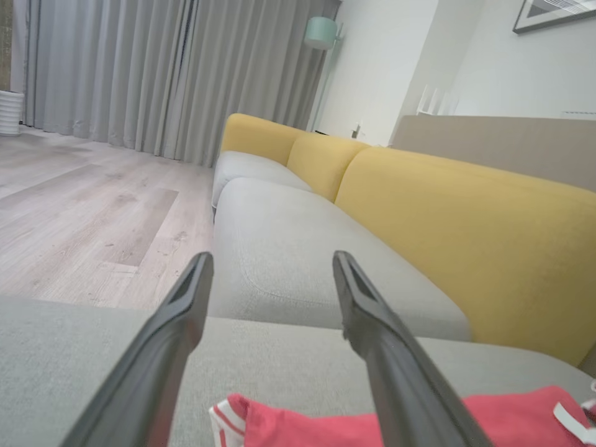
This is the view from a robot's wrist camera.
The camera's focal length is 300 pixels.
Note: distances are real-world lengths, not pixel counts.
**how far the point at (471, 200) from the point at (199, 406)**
Roughly 0.861m.

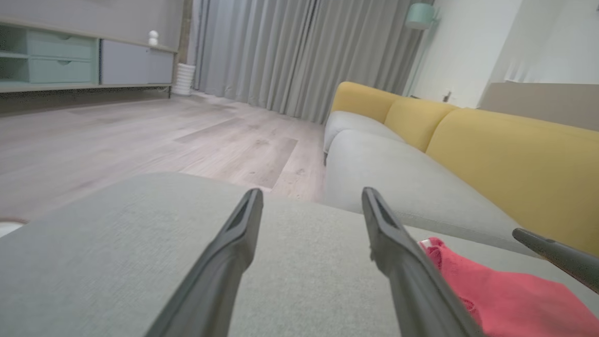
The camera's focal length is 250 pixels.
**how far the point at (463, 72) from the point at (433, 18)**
Roughly 1.202m.

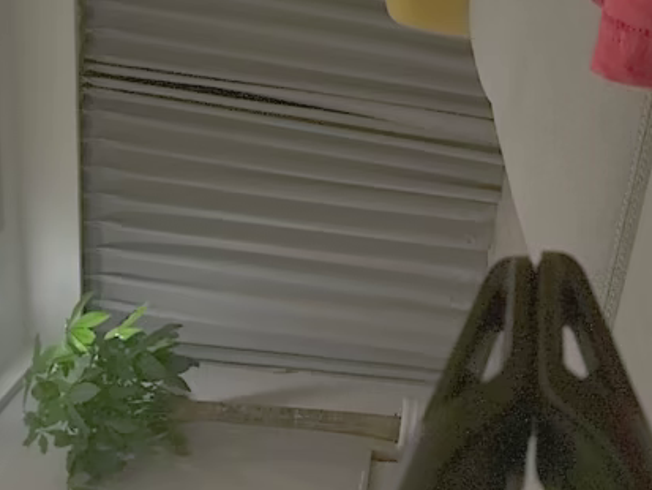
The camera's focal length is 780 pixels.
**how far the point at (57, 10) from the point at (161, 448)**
Roughly 2.019m.

